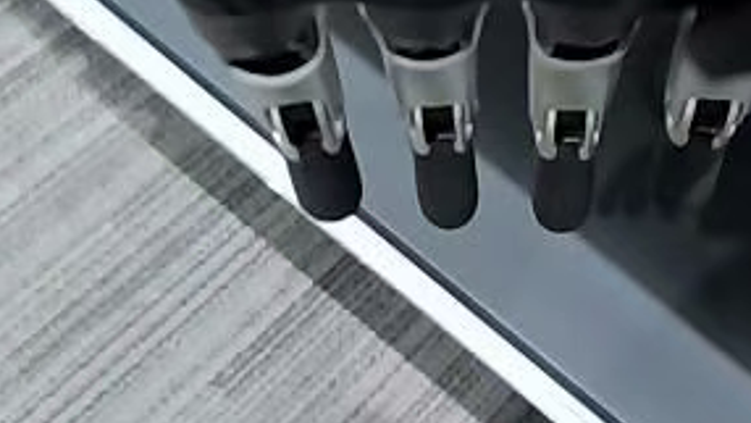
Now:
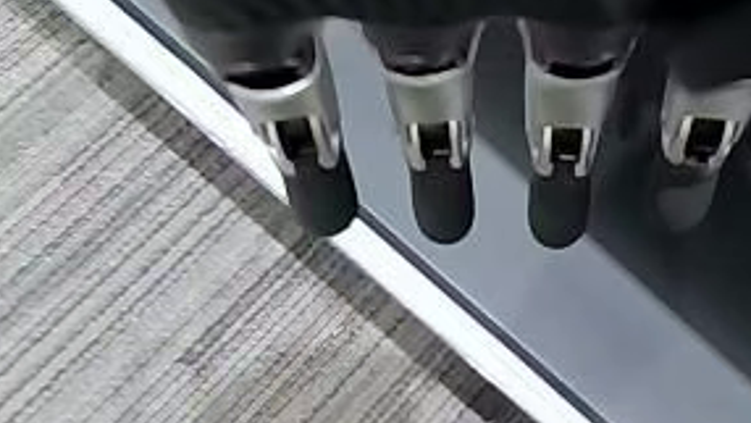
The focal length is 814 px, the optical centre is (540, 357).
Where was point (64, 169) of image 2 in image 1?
[116, 215]
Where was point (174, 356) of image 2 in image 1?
[207, 378]
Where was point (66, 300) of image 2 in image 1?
[112, 329]
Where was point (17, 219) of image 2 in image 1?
[72, 258]
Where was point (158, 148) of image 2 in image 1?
[201, 196]
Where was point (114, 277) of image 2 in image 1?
[155, 308]
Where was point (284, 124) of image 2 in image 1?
on the gripper
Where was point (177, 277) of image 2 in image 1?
[212, 307]
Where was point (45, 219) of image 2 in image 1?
[97, 258]
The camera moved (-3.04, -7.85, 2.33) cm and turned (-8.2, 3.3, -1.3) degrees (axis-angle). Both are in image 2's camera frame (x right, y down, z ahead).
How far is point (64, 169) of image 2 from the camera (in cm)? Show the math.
In image 1: (116, 215)
Lens distortion: small
With the camera's turn undone = (116, 215) rotated by (8.2, -3.3, 1.3) degrees = (42, 73)
Shift in y = 73 - 169 = -96 px
Pixels from centre = 73 - 357 = -284 px
Depth = (focal length × move down - pixels from centre × move ahead) / shift = (814 × (-7.85) - (-284) × 2.33) / (-96) = (-6389.9 - (-661.72)) / (-96) = -5728.18 / (-96) = 59.7 cm
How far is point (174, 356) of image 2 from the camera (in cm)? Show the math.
In image 1: (207, 378)
Lens distortion: small
With the camera's turn undone = (207, 378) rotated by (8.2, -3.3, 1.3) degrees = (149, 252)
Shift in y = 252 - 356 = -104 px
Pixels from centre = 252 - 357 = -105 px
Depth = (focal length × move down - pixels from centre × move ahead) / shift = (814 × (-7.85) - (-105) × 2.33) / (-104) = (-6389.9 - (-244.65)) / (-104) = -6145.25 / (-104) = 59.1 cm
